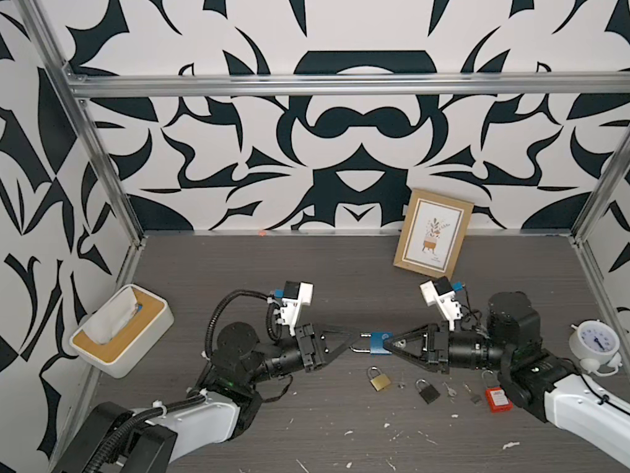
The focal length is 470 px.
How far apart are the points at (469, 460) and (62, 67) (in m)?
1.08
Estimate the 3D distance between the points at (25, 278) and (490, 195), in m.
1.05
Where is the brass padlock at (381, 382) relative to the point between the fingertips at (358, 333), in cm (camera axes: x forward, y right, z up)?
21.3, 5.6, -12.3
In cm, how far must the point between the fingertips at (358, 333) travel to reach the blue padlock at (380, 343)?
3.9
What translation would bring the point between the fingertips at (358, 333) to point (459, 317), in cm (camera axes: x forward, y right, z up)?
-2.3, 15.7, 2.9
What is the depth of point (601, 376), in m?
0.99
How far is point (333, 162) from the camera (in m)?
1.12
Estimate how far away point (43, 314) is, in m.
0.91
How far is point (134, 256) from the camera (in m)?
1.25
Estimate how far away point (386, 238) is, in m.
1.27
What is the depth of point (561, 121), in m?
1.05
